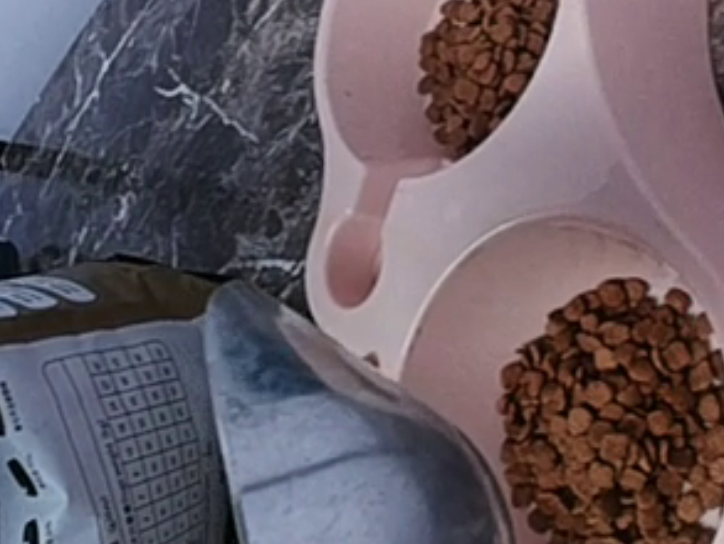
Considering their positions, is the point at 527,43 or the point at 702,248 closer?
the point at 702,248

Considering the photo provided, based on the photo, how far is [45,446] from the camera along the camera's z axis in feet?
1.008

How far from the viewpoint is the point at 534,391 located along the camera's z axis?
268 millimetres

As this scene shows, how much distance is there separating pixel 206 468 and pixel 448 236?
19.1 cm

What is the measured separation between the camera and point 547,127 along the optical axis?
0.236 meters

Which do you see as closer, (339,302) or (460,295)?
(460,295)

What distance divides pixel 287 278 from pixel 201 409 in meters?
0.081

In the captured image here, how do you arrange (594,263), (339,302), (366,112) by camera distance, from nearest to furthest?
(594,263) < (339,302) < (366,112)

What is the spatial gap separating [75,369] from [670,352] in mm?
231

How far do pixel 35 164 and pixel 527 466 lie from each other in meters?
0.714

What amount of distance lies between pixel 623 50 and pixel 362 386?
15.6 centimetres

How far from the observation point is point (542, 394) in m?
0.265

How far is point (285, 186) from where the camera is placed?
441 millimetres

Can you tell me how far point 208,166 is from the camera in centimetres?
51.4

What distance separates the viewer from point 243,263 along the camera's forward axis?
46.4 cm

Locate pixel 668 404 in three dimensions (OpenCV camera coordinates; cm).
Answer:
(9.0, 3.8, 23.5)

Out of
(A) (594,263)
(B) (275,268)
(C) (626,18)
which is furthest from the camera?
(B) (275,268)

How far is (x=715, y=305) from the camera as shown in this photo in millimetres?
187

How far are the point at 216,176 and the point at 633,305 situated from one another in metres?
0.309

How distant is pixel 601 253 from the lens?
0.840ft

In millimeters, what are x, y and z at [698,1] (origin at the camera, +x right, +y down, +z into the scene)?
(109, -86, 250)

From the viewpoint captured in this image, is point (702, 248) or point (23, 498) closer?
point (702, 248)

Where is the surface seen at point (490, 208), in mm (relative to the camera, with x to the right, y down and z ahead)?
(38, -19, 250)
